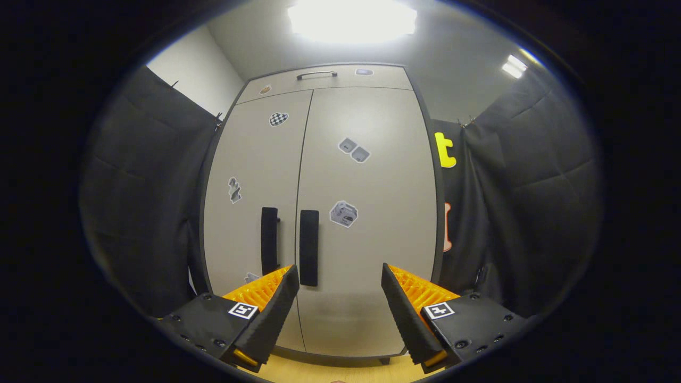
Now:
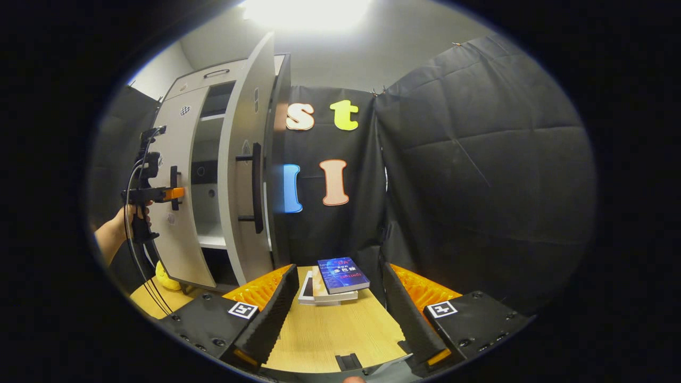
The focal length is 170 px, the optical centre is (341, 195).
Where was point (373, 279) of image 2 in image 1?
hidden
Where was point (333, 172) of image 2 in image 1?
hidden
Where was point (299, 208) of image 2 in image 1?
hidden
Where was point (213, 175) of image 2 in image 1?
hidden
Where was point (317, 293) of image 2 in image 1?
hidden
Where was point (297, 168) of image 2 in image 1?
hidden
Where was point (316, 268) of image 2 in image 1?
hidden
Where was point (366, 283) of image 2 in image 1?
hidden
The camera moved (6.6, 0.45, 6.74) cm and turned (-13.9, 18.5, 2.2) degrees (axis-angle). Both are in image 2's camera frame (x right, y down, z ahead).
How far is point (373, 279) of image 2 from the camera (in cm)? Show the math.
Match in image 1: hidden, so can't triangulate
Estimated depth ≈ 41.1 cm
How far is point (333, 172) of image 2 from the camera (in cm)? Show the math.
Match in image 1: hidden, so can't triangulate
Estimated depth ≈ 40.4 cm
